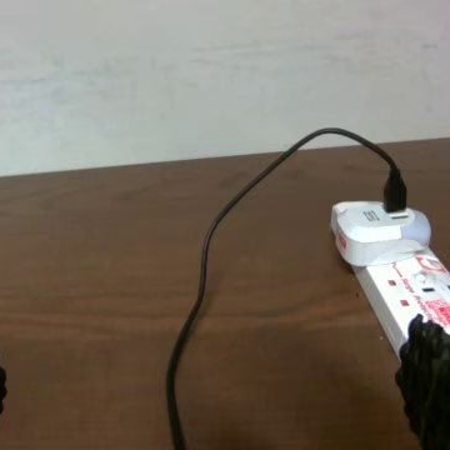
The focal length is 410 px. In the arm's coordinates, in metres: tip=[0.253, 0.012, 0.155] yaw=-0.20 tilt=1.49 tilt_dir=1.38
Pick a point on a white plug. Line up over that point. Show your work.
White plug: at (381, 236)
Going straight down, the gripper lands: below the picture
Offset right in the picture ≈ 0.132 m
Offset up in the picture ≈ 0.207 m
Picture right, in the arm's axes = (cos(yaw), sin(yaw)) = (cos(-0.20), sin(-0.20)) = (0.980, -0.199)
Picture up, in the arm's axes = (-sin(yaw), cos(yaw)) = (0.199, 0.980)
Move = offset right * picture right + offset up * picture up = 0.132 * (0.980, -0.199) + 0.207 * (0.199, 0.980) = (0.171, 0.177) m
Goal = tip + move = (0.253, 0.012) + (0.171, 0.177) = (0.424, 0.189) m
Distance to move = sqrt(0.171^2 + 0.177^2) = 0.246 m
Lined up already (within 0.02 m)? 0.246 >= 0.02, so no
